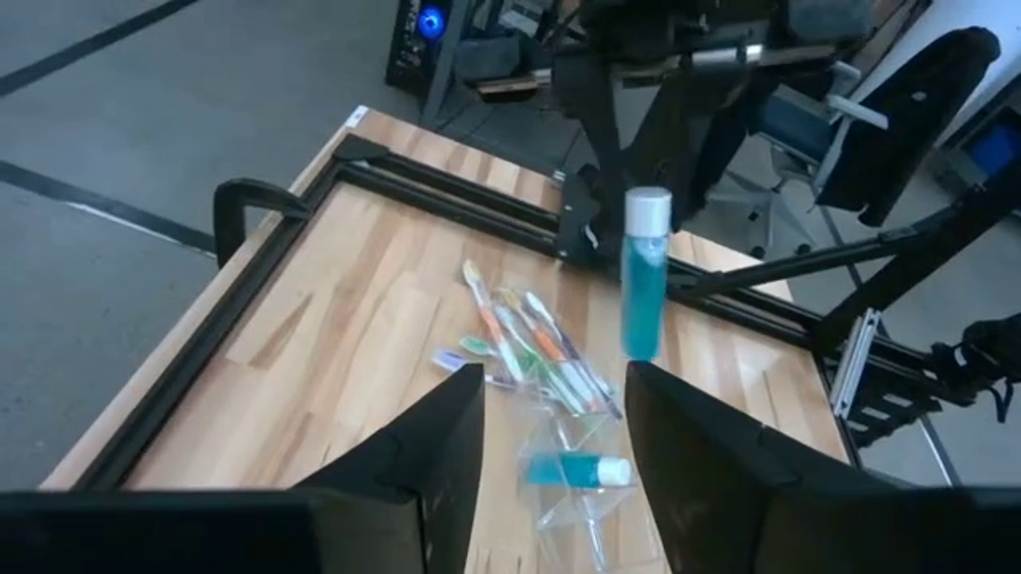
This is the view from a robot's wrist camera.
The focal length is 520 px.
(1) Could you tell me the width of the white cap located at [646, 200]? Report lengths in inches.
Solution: 0.8 in
